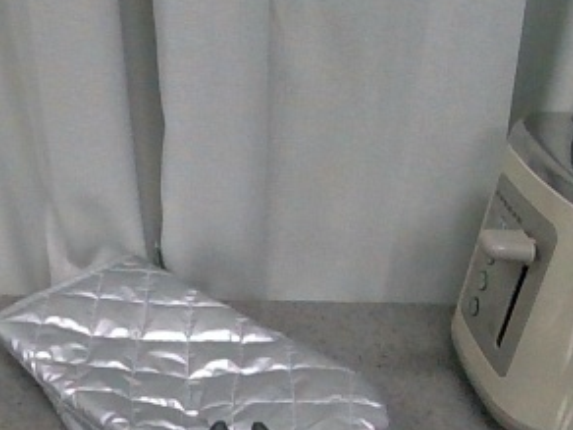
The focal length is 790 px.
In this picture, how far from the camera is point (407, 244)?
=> 26.7 in.
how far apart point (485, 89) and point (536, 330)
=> It's about 7.8 in.
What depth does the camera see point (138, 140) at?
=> The depth is 23.8 in.
